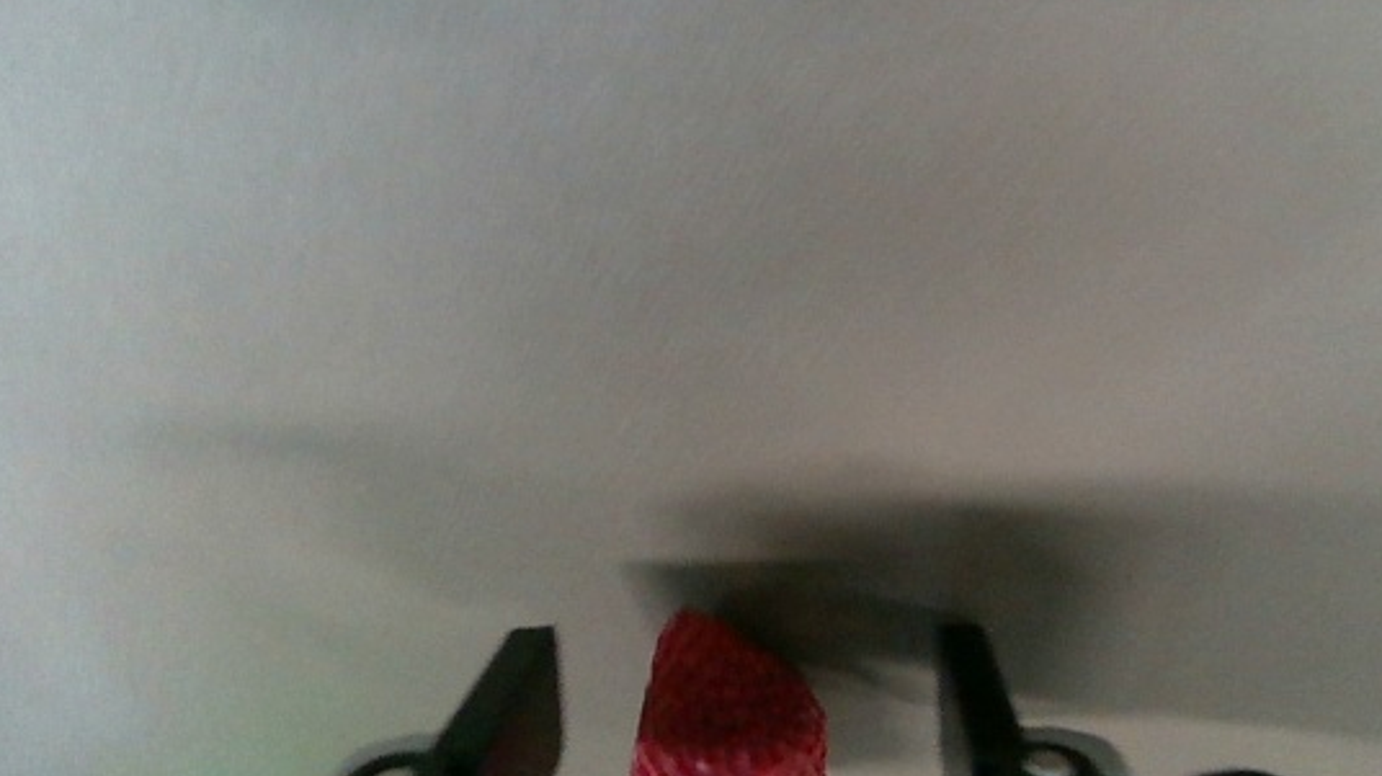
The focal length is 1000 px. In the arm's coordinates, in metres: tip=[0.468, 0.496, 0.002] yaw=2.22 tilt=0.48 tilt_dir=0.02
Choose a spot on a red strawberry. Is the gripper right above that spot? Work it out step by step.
Red strawberry: pixel (730, 741)
Going straight down, the gripper lands at: (747, 668)
Error right in the image ≈ 0.003 m
Error up in the image ≈ 0.004 m
Image right, in the arm's axes = (cos(yaw), sin(yaw)) = (cos(2.22), sin(2.22)) = (-0.605, 0.797)
Image up, in the arm's axes = (-sin(yaw), cos(yaw)) = (-0.797, -0.605)
Move = error right · image right + error up · image up = 0.003 · (-0.605, 0.797) + 0.004 · (-0.797, -0.605) = (-0.005, 0.000) m
Target = tip + move = (0.468, 0.496) + (-0.005, 0.000) = (0.463, 0.496) m
Length of the move = √((-0.005)² + 0.000²) = 0.005 m
Lined up (within 0.02 m)? 0.005 < 0.02, so yes
